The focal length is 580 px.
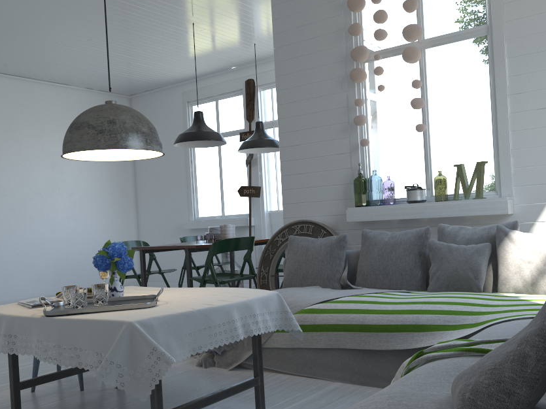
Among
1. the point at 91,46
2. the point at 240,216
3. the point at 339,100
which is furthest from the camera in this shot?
the point at 240,216

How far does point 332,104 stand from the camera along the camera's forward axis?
18.6 feet

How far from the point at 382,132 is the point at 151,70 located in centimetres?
527

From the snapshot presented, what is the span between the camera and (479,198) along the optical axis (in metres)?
4.69

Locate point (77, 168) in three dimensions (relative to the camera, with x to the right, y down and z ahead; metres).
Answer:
(-3.38, -0.61, 10.21)

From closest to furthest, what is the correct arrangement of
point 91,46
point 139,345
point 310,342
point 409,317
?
point 139,345
point 409,317
point 310,342
point 91,46

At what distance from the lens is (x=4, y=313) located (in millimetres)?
3277

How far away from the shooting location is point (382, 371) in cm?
376

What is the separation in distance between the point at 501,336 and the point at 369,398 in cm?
102

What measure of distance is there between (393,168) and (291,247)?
1.21 m

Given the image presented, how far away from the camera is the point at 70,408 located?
3.78 m

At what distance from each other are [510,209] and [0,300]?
25.1 ft

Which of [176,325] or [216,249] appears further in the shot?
[216,249]

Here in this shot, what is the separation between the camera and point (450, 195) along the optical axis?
5.02 meters

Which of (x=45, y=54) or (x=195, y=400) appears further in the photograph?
(x=45, y=54)

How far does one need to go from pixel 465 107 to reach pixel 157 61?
18.0ft

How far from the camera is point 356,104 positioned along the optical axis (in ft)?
17.5

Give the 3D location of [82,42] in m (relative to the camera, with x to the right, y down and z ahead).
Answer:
(-2.54, -2.17, 7.93)

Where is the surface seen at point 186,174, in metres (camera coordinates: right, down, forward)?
(-1.52, -0.53, 10.31)

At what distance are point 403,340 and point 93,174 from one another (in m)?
8.04

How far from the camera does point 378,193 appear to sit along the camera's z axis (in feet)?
37.2

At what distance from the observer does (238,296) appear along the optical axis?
11.1 feet

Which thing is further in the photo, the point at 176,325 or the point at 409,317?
the point at 409,317
